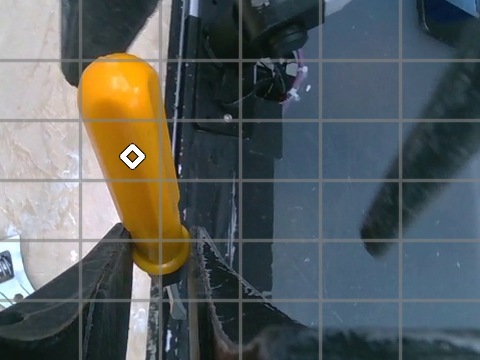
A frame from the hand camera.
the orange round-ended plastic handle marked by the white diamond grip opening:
1.6 centimetres
